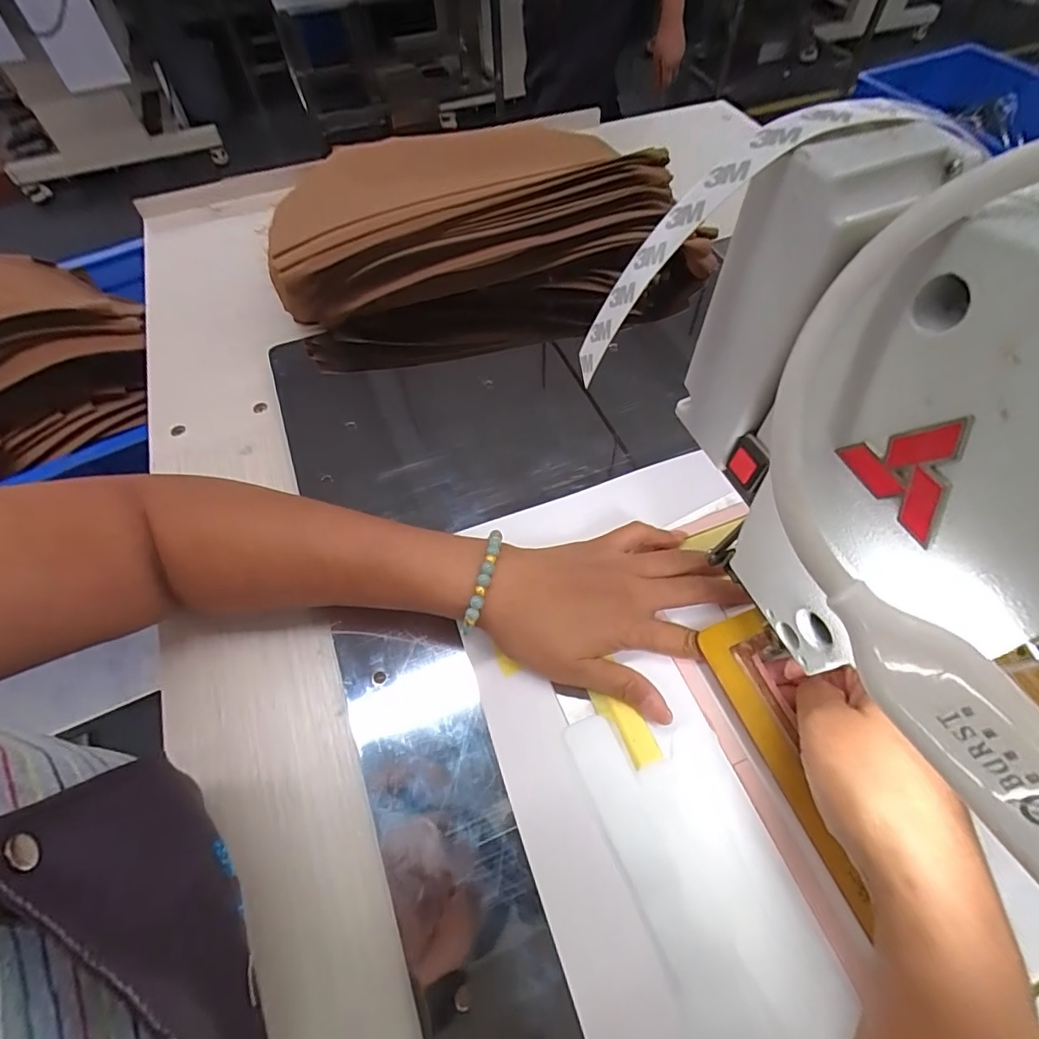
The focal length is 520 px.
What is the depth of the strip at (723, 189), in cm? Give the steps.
Edge pixels: (580, 349), (960, 124)
True size ≈ 15.1 cm
Size in pixels = √((960 − 580)² + (349 − 124)²) = 442 px
Depth = focal length × true size ÷ size in pixels = 520 × 15.1 ÷ 442 = 17.8 cm
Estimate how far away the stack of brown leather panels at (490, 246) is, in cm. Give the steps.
Edge pixels: (280, 299), (713, 229)
True size ≈ 42.2 cm
Size in pixels = √((713 − 280)² + (299 − 229)²) = 439 px
Depth = focal length × true size ÷ size in pixels = 520 × 42.2 ÷ 439 = 50.0 cm
